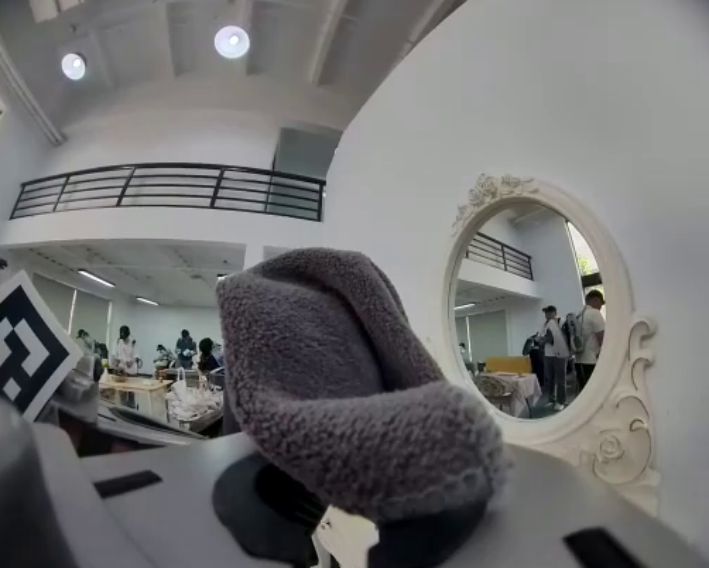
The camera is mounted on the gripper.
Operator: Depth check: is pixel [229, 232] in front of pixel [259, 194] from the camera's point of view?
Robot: Yes
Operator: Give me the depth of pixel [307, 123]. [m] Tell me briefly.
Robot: Roughly 3.1 metres.
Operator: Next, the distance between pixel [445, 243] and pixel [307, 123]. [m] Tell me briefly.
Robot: About 3.6 metres apart.
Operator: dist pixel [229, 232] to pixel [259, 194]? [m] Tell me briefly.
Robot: Somewhere around 0.8 metres.
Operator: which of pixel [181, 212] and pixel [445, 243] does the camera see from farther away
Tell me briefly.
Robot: Pixel [181, 212] is more distant.
